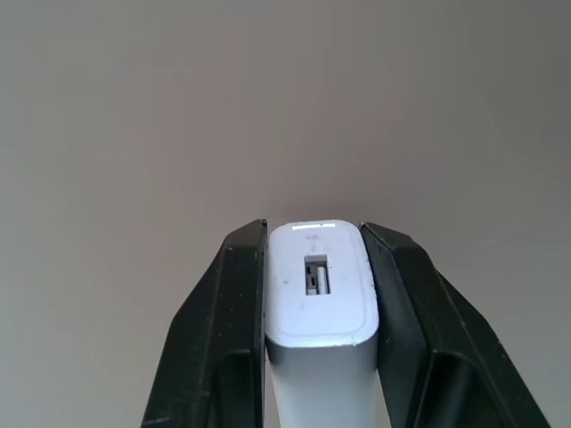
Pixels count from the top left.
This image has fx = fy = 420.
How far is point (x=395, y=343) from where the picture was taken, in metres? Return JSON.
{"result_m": 0.074}
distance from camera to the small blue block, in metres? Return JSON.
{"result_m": null}
